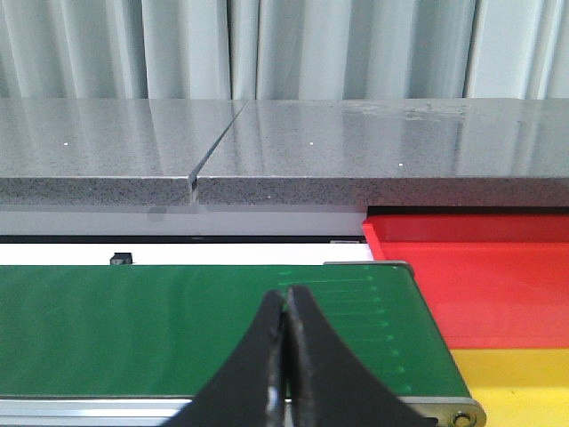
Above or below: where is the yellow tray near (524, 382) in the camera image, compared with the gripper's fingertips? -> below
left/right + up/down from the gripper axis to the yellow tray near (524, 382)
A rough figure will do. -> right 19 cm and down 18 cm
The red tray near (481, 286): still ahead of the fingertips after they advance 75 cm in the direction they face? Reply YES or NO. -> NO
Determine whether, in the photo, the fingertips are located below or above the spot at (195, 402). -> above
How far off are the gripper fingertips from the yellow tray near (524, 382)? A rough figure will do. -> 31 cm
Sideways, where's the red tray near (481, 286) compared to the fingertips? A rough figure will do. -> right 21 cm
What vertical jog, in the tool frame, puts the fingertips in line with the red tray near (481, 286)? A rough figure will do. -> down 18 cm
